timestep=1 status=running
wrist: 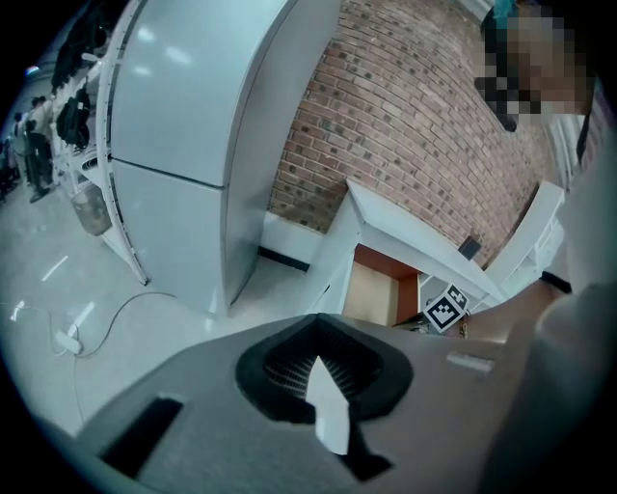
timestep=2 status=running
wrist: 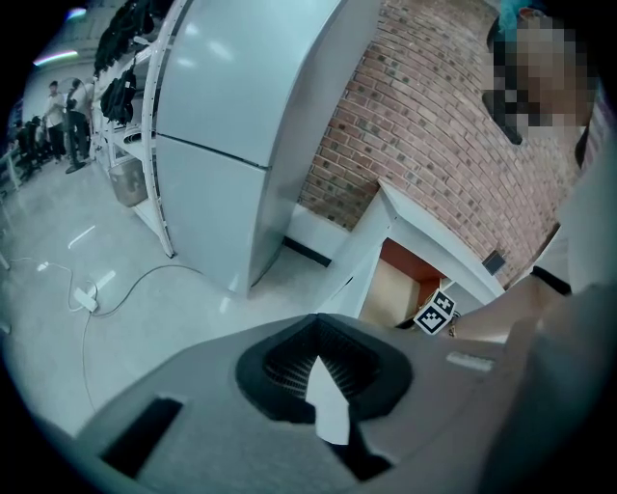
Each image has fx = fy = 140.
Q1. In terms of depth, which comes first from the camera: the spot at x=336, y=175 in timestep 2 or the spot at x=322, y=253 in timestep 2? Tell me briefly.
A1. The spot at x=336, y=175 in timestep 2, I think.

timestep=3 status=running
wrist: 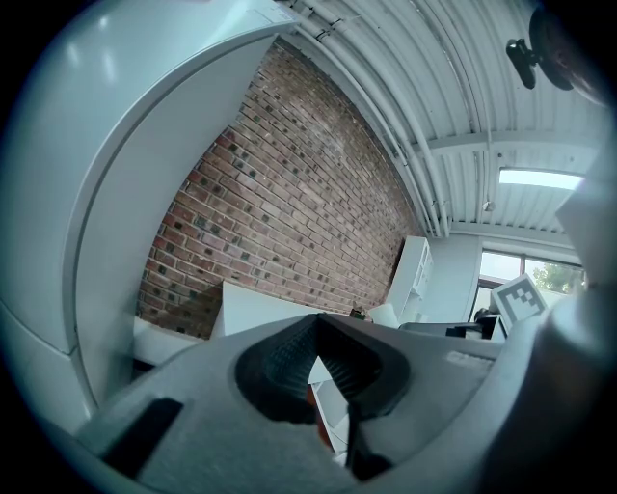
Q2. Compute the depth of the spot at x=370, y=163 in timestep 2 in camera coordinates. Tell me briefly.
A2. Maybe 74 cm.

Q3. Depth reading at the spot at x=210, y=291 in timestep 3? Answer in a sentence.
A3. Its depth is about 65 cm.

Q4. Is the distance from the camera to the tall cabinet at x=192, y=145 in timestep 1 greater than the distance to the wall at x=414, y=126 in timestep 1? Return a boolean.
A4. false

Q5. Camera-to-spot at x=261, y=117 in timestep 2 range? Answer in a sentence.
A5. I'd estimate 24 cm.

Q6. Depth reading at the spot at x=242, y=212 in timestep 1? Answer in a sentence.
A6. The camera is 46 cm from the spot at x=242, y=212 in timestep 1.

